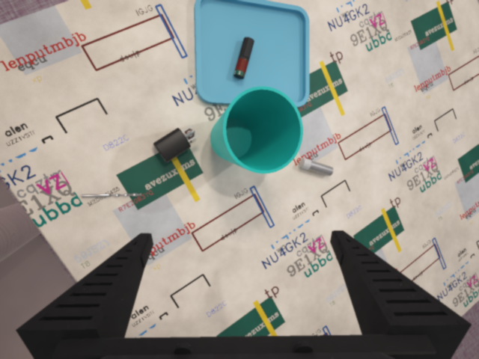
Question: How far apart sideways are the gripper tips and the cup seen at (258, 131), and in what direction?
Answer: 1.0 inches right

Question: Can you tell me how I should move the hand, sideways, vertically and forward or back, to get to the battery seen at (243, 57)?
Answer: 0.2 inches right, 1.8 inches up and 11.3 inches forward

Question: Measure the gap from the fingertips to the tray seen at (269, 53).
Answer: 12.7 inches

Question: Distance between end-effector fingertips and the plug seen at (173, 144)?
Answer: 8.7 inches

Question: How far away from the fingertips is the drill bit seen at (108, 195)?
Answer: 10.0 inches

